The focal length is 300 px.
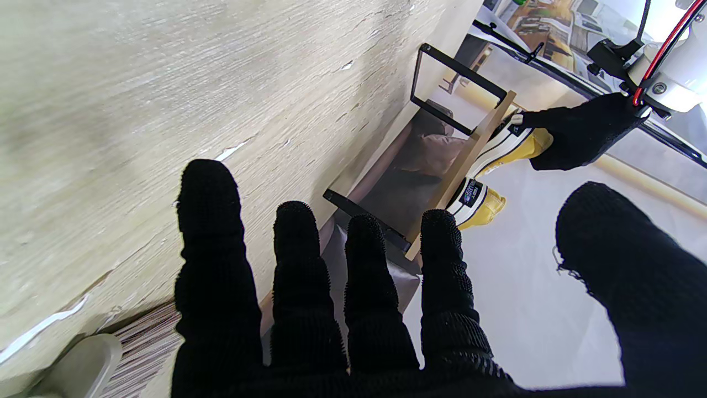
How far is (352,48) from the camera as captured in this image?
270 millimetres

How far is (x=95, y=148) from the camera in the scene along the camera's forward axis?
0.112 metres

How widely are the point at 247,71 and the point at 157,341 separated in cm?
20.7

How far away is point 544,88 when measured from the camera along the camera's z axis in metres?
1.095

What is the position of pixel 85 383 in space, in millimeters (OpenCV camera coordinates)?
(-143, 97, 154)

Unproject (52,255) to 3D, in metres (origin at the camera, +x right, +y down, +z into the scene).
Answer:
(-0.125, 0.024, 0.121)

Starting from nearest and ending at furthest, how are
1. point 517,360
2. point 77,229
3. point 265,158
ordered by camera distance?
point 77,229, point 265,158, point 517,360

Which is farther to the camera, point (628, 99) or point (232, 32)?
point (628, 99)

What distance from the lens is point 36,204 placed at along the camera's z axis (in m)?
0.104

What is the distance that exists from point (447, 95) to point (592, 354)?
75.3 cm

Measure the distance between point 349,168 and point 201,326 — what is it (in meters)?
0.491

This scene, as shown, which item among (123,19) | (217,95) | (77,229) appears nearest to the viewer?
(123,19)

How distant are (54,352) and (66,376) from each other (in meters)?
0.014

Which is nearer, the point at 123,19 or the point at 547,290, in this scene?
the point at 123,19

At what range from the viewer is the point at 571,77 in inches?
42.13

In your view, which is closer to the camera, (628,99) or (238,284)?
(238,284)

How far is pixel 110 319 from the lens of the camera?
0.177 meters

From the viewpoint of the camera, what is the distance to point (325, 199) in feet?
1.715

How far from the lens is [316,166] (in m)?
0.372

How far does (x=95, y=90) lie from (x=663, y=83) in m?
0.440

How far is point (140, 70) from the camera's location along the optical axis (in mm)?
110

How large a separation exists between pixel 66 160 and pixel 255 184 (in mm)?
149

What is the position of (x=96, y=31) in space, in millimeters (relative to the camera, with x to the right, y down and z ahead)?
(-81, -50, 91)
